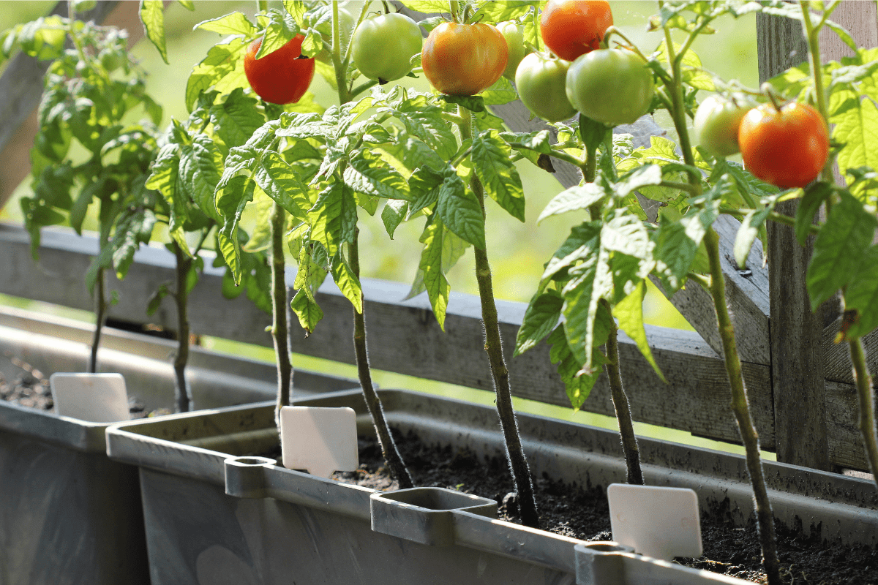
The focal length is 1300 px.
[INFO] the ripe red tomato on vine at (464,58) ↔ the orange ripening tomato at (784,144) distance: 27 cm.
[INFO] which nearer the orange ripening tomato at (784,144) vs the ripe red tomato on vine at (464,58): The orange ripening tomato.
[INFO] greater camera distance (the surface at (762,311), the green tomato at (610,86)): The surface at (762,311).
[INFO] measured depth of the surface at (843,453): 128 cm.
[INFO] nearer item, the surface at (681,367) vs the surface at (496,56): The surface at (496,56).
